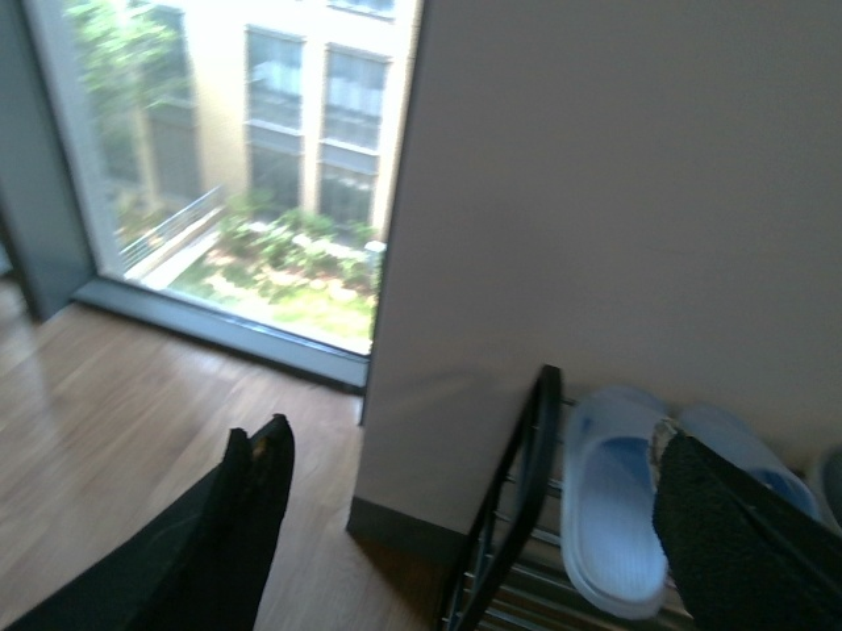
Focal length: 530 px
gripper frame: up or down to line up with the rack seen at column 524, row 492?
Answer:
down
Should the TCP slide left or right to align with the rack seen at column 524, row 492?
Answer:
right
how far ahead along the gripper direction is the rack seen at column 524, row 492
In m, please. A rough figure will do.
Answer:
0.23
